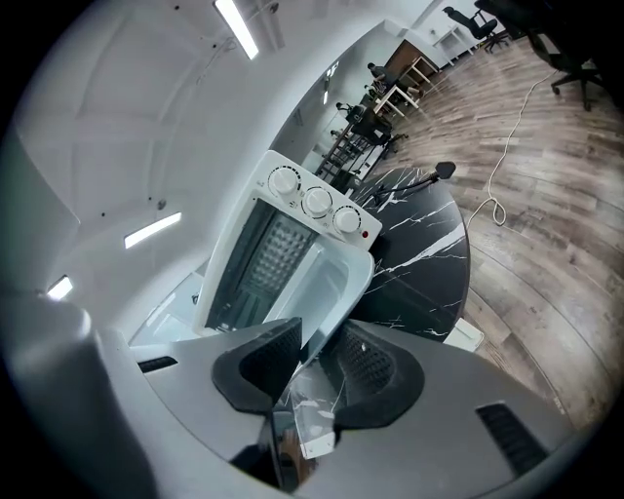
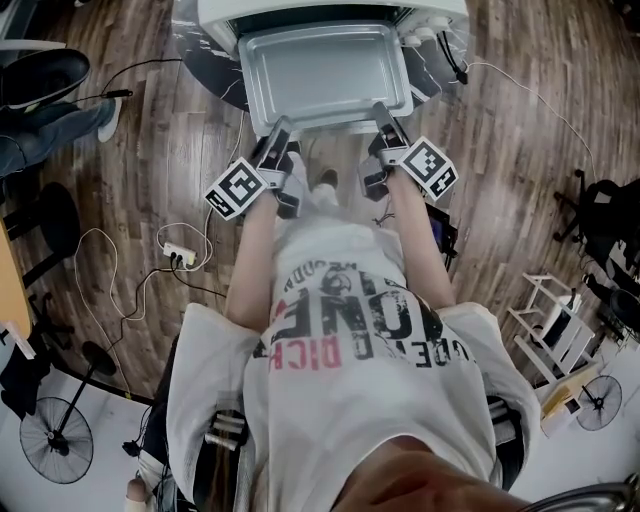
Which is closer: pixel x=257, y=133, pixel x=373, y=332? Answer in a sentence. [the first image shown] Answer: Between pixel x=257, y=133 and pixel x=373, y=332, the one closer to the camera is pixel x=373, y=332.
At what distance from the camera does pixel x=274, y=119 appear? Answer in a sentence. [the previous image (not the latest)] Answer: The estimated depth of pixel x=274, y=119 from the camera is 242.0 cm.
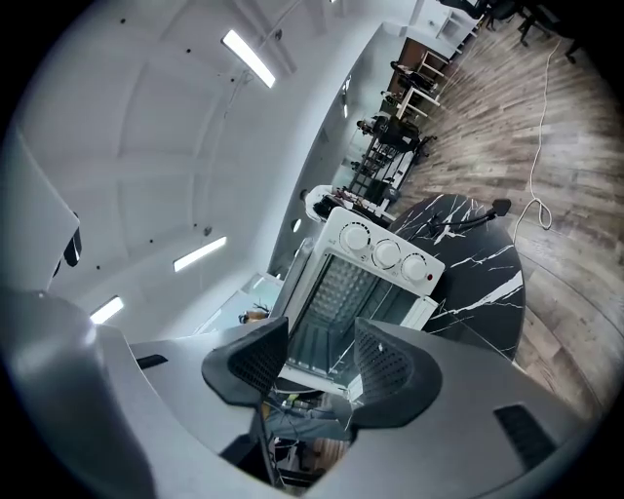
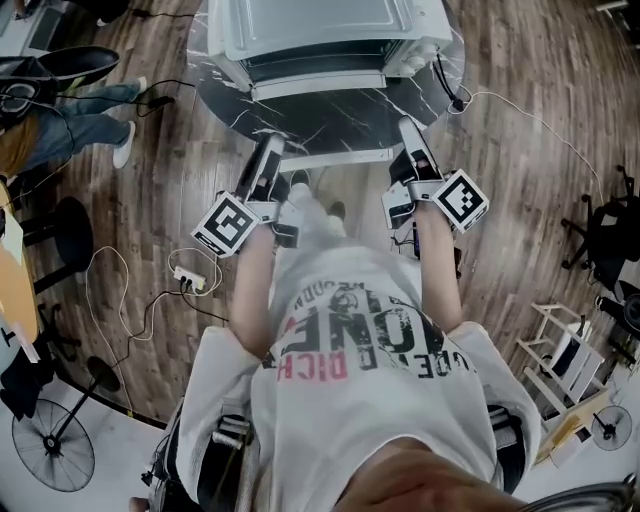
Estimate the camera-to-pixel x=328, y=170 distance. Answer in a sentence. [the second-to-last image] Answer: Pixel x=328, y=170 sits 380.3 cm from the camera.
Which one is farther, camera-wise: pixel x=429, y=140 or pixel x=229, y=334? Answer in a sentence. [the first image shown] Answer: Comparing how far pixel x=429, y=140 and pixel x=229, y=334 are from the camera, the farther is pixel x=429, y=140.
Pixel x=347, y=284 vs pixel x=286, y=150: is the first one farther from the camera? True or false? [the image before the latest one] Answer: False.
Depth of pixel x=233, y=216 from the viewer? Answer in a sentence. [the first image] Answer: The distance from the camera to pixel x=233, y=216 is 21.8 cm.
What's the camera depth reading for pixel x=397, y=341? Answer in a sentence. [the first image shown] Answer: The estimated depth of pixel x=397, y=341 from the camera is 6.6 cm.
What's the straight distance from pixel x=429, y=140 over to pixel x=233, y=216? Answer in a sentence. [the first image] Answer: distance from pixel x=429, y=140 to pixel x=233, y=216 is roughly 244.1 cm
